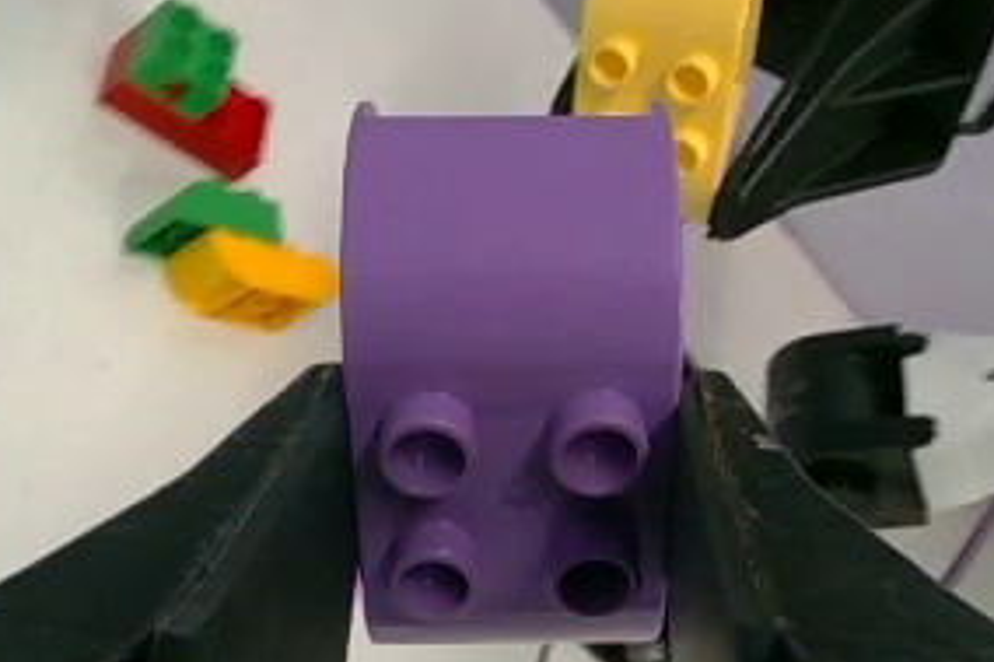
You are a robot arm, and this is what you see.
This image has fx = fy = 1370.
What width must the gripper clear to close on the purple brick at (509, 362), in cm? Around 3.1 cm.
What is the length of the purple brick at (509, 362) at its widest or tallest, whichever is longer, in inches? Around 2.1 in.
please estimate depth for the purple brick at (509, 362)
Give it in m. Around 0.124 m.
